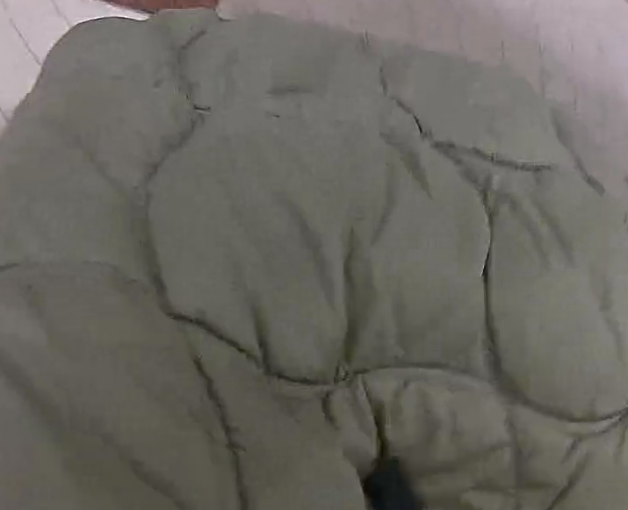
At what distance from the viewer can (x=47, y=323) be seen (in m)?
0.092

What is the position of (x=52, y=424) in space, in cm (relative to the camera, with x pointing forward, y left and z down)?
(8.0, 4.4, 2.8)

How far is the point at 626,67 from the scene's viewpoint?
0.428 metres

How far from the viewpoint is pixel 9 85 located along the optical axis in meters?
0.222

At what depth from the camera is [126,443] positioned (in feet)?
0.280

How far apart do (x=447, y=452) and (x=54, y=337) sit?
0.096 metres

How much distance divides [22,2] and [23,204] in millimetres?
220

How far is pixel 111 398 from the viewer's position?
3.51 inches

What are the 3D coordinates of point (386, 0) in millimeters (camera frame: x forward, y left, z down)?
(348, -53, -179)

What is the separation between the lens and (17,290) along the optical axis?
0.313 ft

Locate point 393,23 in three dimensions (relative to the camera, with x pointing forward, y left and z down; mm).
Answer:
(361, -59, -167)

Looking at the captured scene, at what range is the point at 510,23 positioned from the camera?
375 millimetres

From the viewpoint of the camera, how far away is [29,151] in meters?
0.122

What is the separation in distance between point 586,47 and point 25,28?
423 mm

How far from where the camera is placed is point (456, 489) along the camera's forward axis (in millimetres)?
126
